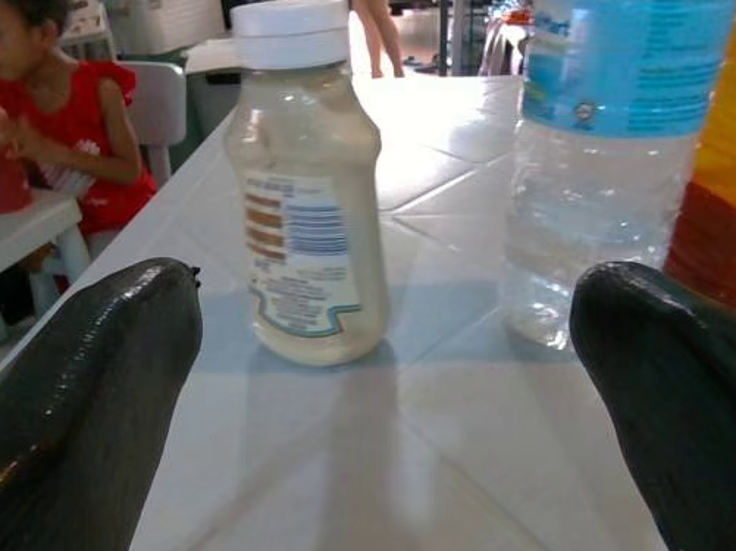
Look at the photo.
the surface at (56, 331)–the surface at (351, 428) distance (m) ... 0.16
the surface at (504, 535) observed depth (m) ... 0.18
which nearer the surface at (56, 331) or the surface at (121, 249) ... surface at (56, 331)
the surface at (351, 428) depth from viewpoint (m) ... 0.22
